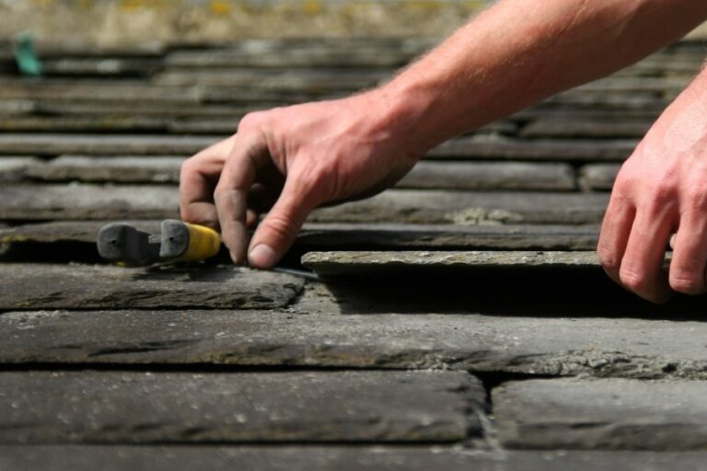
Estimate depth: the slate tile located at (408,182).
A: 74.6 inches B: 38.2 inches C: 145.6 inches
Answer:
B
